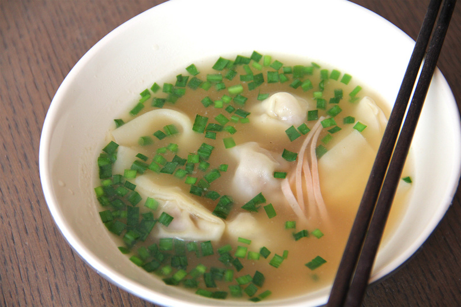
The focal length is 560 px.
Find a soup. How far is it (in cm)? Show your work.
Location: (242, 176)
Edges: (102, 215), (381, 137)
Span in pixels = √((381 − 102)² + (215 − 137)²) = 290 px
Physical span ≈ 12.3 cm
Depth = focal length × physical span ÷ span in pixels = 560 × 12.3 ÷ 290 = 23.8 cm
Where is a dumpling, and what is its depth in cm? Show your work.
Location: (181, 212)
Edges: (135, 180), (218, 239)
Span in pixels = √((218 − 135)² + (239 − 180)²) = 102 px
Physical span ≈ 4.1 cm
Depth = focal length × physical span ÷ span in pixels = 560 × 4.1 ÷ 102 = 22.5 cm
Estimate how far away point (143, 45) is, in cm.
25.9
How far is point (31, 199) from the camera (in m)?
0.234
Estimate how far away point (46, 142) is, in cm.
20.8
